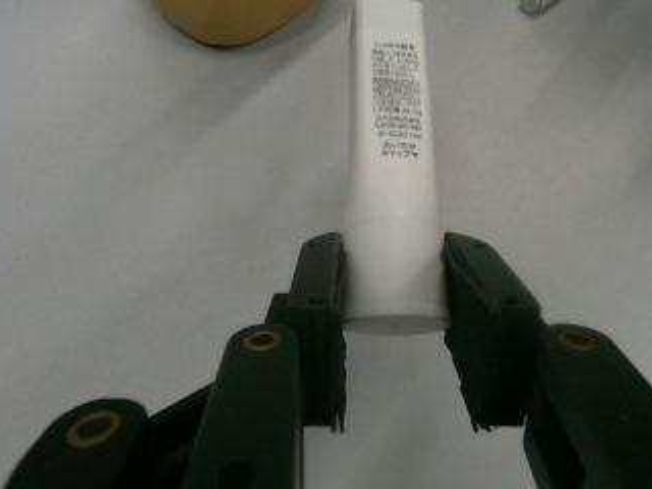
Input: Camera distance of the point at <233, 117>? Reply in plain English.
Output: The camera sees the point at <233, 117> at a depth of 17.4 cm.
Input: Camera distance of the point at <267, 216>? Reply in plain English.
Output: The camera sees the point at <267, 216> at a depth of 16.1 cm.
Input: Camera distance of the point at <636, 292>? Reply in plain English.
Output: The camera sees the point at <636, 292> at a depth of 16.4 cm.
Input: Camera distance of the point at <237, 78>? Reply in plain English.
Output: The camera sees the point at <237, 78> at a depth of 18.1 cm.
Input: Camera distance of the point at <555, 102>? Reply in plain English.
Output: The camera sees the point at <555, 102> at a depth of 19.3 cm.
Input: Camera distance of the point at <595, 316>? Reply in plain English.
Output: The camera sees the point at <595, 316> at a depth of 15.9 cm.
